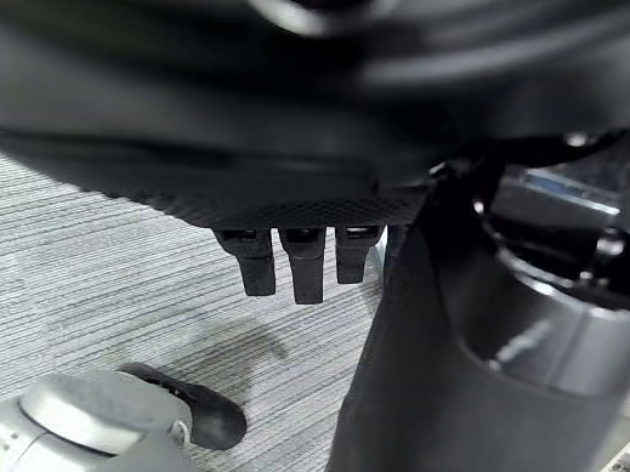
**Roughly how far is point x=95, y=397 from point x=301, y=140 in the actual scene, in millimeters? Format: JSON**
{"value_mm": 188}

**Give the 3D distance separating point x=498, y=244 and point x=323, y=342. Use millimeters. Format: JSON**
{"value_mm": 603}

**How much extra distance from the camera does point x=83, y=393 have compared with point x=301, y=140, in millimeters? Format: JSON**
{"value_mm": 121}

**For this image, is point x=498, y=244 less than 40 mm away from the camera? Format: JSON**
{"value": false}

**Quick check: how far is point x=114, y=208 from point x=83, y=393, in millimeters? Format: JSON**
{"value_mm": 449}

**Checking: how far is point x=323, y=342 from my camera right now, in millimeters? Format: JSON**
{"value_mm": 635}

